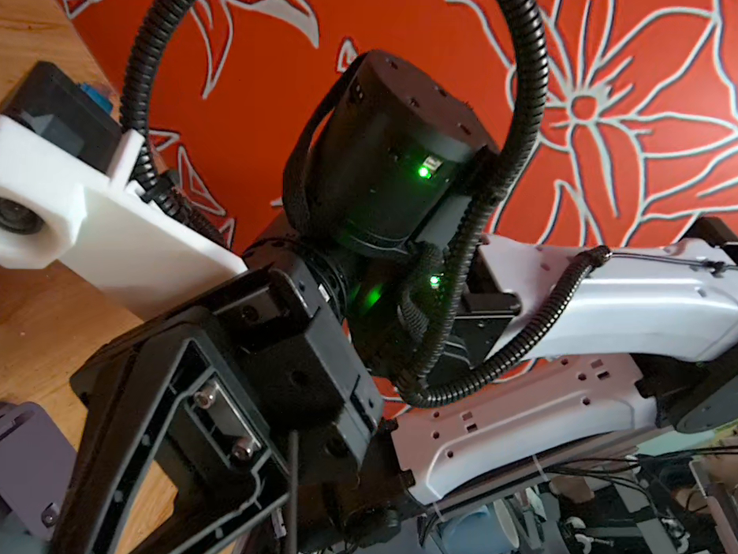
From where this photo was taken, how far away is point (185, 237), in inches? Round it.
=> 7 in.
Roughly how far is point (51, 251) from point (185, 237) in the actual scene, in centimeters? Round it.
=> 4 cm.
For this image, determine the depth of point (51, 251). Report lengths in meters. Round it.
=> 0.15 m.
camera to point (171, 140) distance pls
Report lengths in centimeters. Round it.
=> 74 cm.
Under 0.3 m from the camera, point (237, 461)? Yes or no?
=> Yes.
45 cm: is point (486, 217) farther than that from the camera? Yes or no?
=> No.
